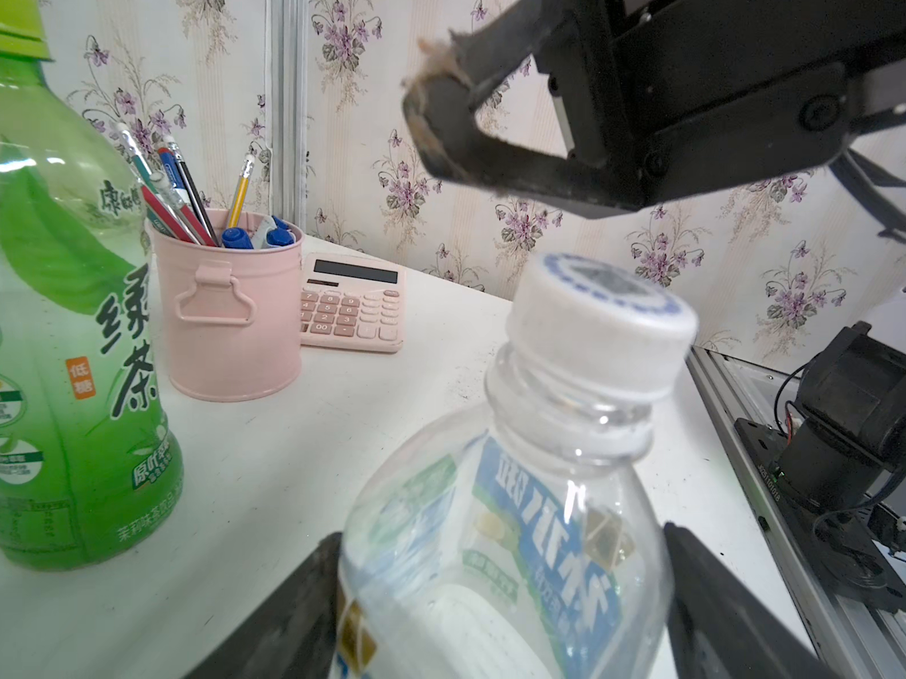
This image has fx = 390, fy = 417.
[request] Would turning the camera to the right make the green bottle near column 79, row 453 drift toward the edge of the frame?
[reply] yes
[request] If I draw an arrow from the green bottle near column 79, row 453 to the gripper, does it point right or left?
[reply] right
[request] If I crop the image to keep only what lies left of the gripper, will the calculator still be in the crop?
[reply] yes
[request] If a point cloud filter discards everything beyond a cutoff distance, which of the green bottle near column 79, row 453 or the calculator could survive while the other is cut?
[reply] the green bottle
